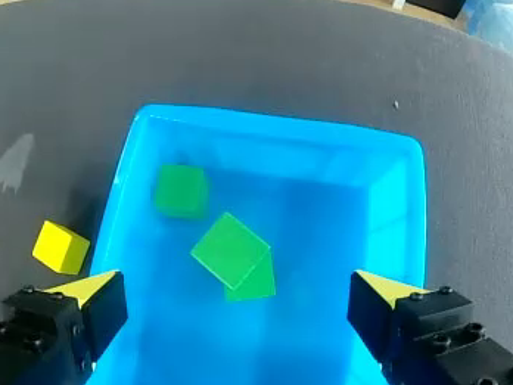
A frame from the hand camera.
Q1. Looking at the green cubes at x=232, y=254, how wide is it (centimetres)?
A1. 3.0 centimetres

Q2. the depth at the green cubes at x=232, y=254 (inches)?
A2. 5.8 inches

